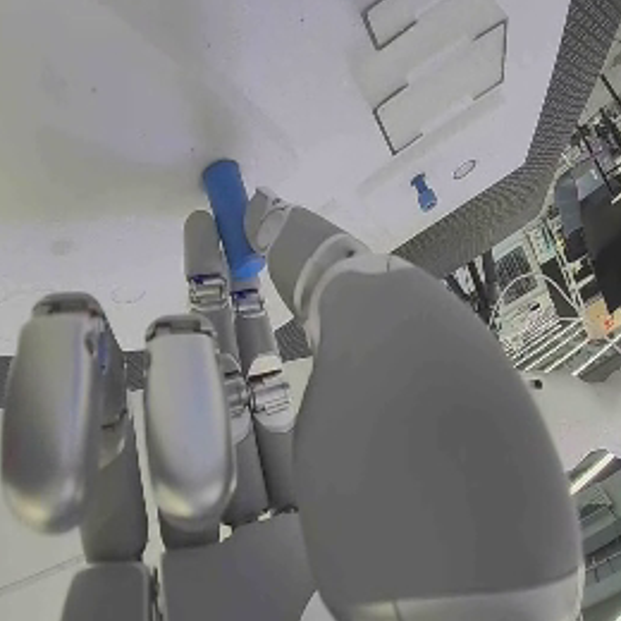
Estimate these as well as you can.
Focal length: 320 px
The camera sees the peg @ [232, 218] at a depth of 12 cm.
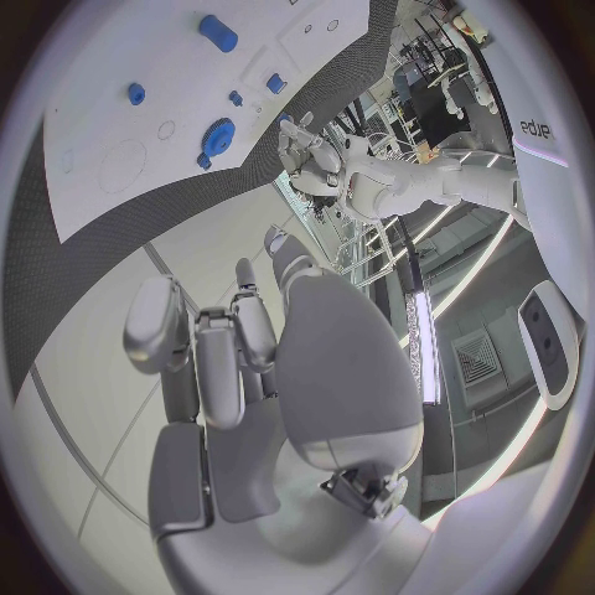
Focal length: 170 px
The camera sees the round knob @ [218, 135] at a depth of 20 cm.
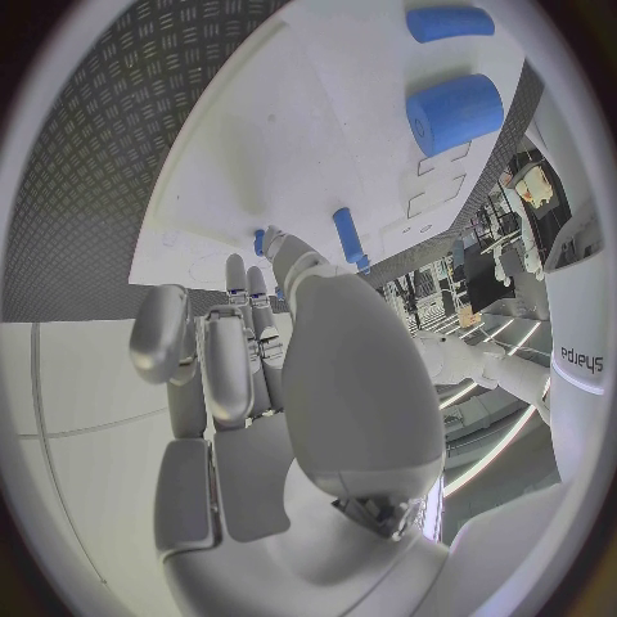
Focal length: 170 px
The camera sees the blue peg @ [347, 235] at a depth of 14 cm.
